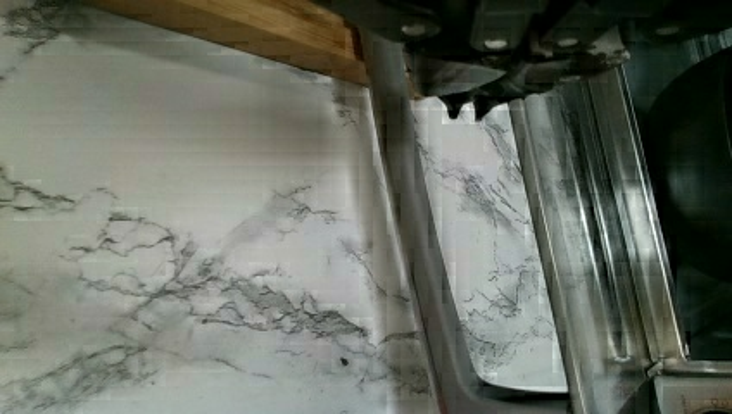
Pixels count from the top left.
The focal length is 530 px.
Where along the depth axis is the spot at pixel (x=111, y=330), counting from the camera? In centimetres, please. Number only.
17.4
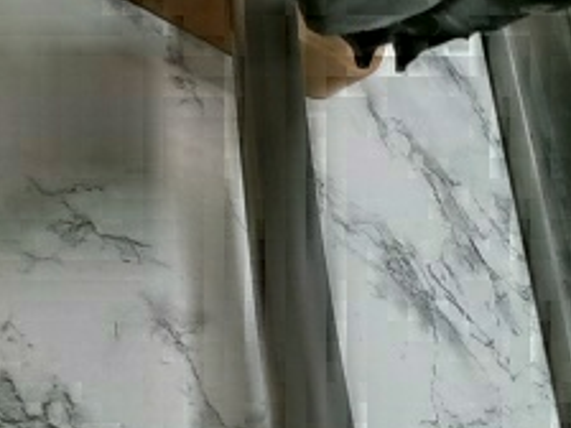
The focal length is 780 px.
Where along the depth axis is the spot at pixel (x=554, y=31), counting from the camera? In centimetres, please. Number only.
33.7
